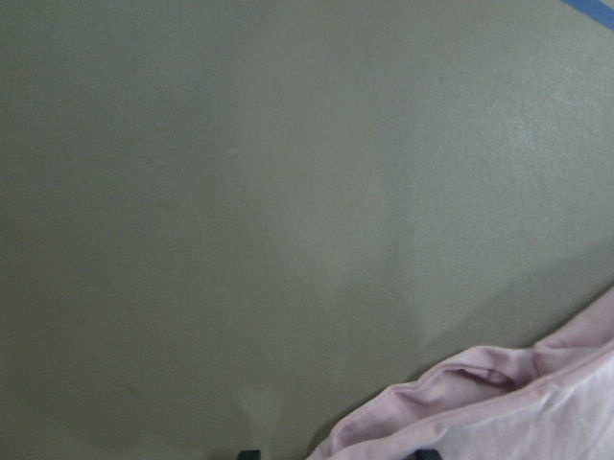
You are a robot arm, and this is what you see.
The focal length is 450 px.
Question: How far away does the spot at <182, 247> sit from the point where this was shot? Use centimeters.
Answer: Close to 16.7 cm.

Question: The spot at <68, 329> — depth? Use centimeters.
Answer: Estimated at 15.9 cm.

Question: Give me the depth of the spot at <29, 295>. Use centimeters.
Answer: Somewhere near 15.9 cm.

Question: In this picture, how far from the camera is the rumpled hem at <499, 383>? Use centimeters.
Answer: 17.3 cm.

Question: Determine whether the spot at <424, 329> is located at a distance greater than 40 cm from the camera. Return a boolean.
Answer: false

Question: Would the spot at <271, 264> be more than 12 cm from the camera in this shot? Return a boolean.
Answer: true

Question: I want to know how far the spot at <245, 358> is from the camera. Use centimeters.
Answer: 16.4 cm or so.

